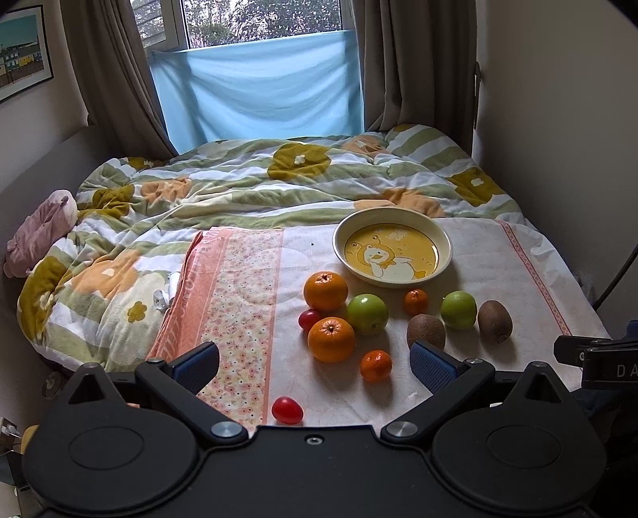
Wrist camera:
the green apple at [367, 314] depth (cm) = 37.0
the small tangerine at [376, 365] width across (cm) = 3.8
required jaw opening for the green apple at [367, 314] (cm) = 5.6
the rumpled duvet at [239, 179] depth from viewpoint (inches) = 43.7
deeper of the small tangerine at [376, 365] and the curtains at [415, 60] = curtains
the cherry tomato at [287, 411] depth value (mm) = 307
